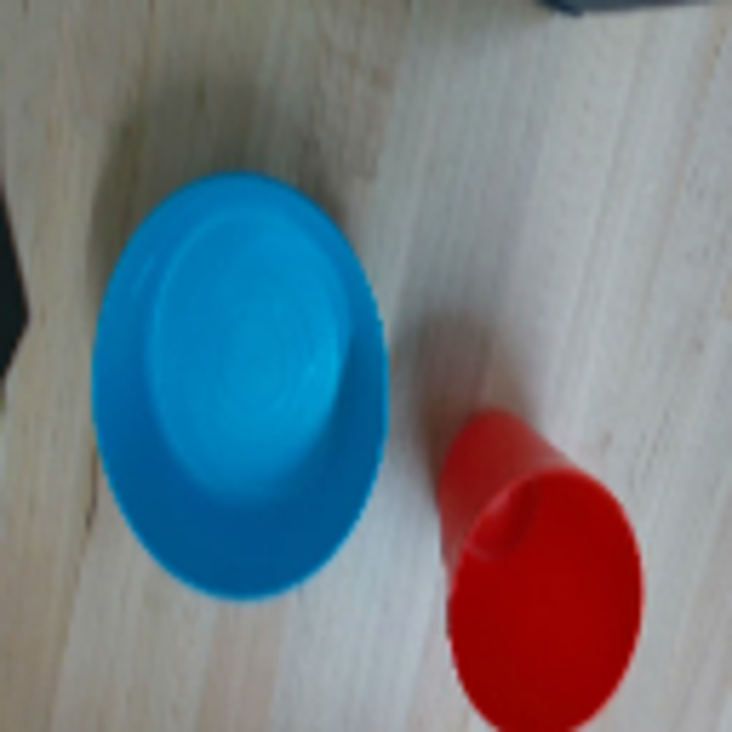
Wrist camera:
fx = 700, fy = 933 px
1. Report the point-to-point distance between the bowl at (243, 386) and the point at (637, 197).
Roughly 18.9 cm in a straight line.
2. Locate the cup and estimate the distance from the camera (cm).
(546, 586), 31.3 cm
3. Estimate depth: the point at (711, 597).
Around 35.8 cm.
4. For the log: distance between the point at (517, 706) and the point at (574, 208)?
16.2 cm or so.
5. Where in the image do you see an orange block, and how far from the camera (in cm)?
I can't spot any orange block.
